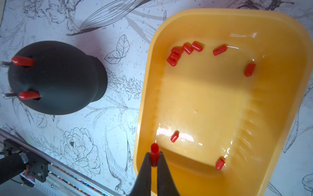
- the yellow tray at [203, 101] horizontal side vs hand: right
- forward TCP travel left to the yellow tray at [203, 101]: 10.7 cm
